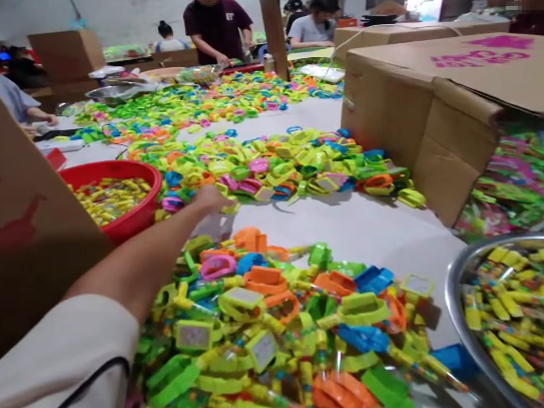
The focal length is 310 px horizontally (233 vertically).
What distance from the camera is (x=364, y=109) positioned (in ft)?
2.56

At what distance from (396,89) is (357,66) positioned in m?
0.16

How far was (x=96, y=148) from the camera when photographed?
112.2 centimetres

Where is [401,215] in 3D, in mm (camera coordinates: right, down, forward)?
(265, 25, 682)

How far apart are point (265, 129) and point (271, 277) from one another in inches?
31.33

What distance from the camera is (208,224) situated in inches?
27.99

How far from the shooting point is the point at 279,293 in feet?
1.45

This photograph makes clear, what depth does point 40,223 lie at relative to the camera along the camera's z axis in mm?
454

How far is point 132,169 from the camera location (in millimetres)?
781

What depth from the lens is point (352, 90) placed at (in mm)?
792

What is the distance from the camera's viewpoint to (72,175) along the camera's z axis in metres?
0.79

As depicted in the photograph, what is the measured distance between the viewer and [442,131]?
1.831 feet

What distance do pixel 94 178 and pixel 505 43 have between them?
1.17 m

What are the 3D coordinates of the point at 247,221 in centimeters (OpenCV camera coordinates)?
(-5.6, 4.5, 71.7)

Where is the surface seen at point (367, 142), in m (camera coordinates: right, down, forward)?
(0.264, -0.225, 0.848)
